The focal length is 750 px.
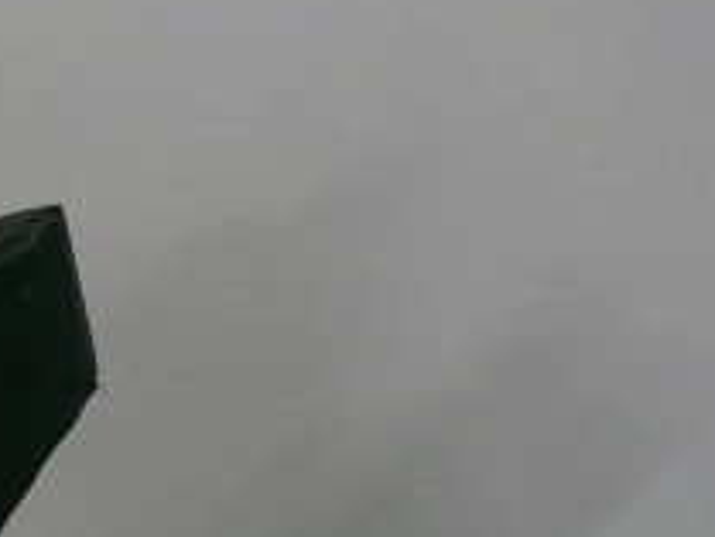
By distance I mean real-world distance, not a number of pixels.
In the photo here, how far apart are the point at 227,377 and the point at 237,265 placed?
0.031 meters

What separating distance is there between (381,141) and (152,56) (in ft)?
0.252

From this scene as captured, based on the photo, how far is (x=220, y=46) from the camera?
0.233 meters

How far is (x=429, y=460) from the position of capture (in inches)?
6.23

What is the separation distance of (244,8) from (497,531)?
0.177m

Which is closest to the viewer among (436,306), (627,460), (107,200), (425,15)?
(627,460)

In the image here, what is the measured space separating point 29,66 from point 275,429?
14.0 centimetres

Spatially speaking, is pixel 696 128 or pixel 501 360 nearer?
pixel 501 360

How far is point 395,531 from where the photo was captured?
150mm

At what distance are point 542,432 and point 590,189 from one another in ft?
0.236

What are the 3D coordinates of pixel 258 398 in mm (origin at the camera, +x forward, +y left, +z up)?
(167, 22, -29)

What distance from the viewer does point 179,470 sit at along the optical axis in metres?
0.158

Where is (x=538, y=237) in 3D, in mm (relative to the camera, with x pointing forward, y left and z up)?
(190, -47, 8)

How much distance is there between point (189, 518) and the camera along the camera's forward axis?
0.153 meters

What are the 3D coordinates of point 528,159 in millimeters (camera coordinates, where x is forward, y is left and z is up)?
(205, -48, 30)

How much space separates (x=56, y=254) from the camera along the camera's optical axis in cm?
8.7

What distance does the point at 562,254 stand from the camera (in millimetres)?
187

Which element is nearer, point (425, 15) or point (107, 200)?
point (107, 200)

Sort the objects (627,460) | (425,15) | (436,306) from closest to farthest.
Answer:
1. (627,460)
2. (436,306)
3. (425,15)

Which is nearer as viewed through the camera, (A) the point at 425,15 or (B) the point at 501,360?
(B) the point at 501,360

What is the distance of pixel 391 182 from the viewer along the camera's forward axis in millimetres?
201

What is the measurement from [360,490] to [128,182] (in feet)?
0.343

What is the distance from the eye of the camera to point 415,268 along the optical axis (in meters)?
0.186
